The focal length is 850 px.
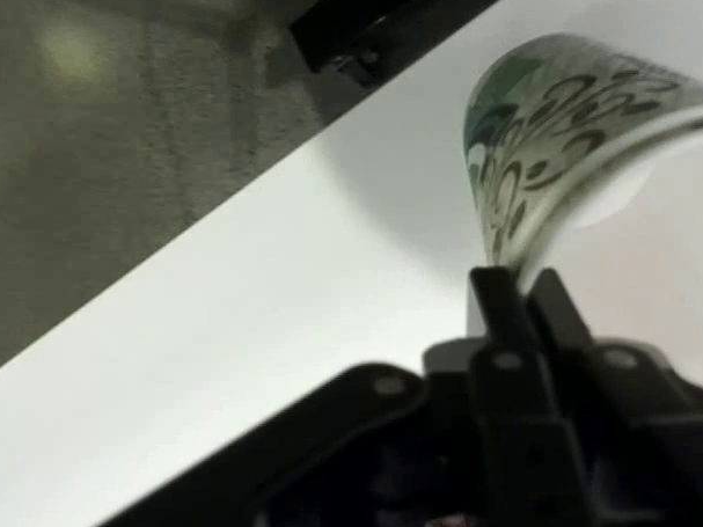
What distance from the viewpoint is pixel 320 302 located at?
347 millimetres

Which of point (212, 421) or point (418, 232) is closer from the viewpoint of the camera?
point (418, 232)

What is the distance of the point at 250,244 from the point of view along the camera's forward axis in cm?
35.5

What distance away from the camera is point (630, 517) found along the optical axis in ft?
0.325

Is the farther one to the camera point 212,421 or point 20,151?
point 20,151

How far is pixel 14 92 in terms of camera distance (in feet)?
4.798

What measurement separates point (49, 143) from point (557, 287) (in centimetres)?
142.4

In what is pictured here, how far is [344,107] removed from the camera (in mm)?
1297

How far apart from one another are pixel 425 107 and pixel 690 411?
0.227 m

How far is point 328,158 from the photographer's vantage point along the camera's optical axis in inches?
13.37

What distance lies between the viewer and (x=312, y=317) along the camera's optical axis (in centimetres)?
34.8

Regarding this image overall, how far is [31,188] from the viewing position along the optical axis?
1473 mm

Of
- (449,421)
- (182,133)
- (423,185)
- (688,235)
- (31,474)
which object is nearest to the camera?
(449,421)

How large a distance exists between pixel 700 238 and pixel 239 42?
1178 millimetres

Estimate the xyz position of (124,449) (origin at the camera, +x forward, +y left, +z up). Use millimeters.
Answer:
(388, 102, -84)

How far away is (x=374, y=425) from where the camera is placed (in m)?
0.112

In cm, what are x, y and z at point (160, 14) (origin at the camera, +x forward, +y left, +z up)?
(135.7, 30.7, 40.1)

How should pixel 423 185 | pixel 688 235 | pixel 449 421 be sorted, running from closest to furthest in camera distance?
pixel 449 421 < pixel 688 235 < pixel 423 185

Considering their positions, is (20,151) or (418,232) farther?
(20,151)

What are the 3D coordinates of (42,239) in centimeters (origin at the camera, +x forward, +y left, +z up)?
(147.8, 53.4, 4.3)

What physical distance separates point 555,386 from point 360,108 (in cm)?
21.7

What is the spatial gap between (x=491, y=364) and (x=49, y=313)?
1470 millimetres

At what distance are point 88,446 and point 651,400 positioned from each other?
0.327m
